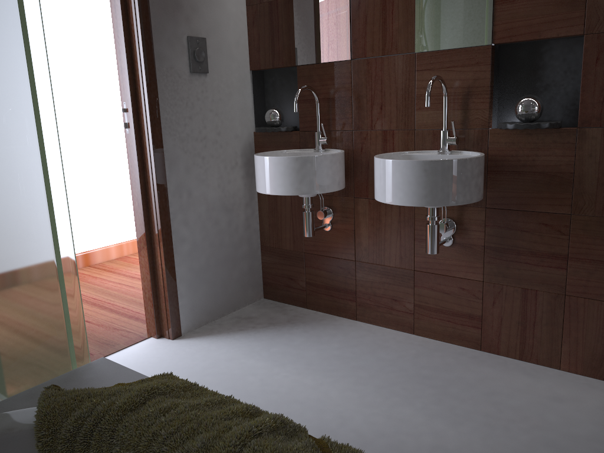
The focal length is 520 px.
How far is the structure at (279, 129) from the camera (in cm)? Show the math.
Opposite edges: (255, 129), (298, 128)
Actual size ~ 22.9 cm
Size in pixels = sqrt((298 - 255)**2 + (129 - 128)**2) = 43 px
Distance = focal length * actual size / size in pixels = 520 * 22.9 / 43 = 276.9 cm
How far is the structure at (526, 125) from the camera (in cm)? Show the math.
Opposite edges: (498, 125), (561, 124)
Actual size ~ 23.9 cm
Size in pixels = sqrt((561 - 498)**2 + (125 - 124)**2) = 63 px
Distance = focal length * actual size / size in pixels = 520 * 23.9 / 63 = 197.3 cm
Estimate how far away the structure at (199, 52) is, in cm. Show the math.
Opposite edges: (196, 36), (199, 73)
Actual size ~ 17.2 cm
Size in pixels = sqrt((199 - 196)**2 + (73 - 36)**2) = 37 px
Distance = focal length * actual size / size in pixels = 520 * 17.2 / 37 = 241.7 cm
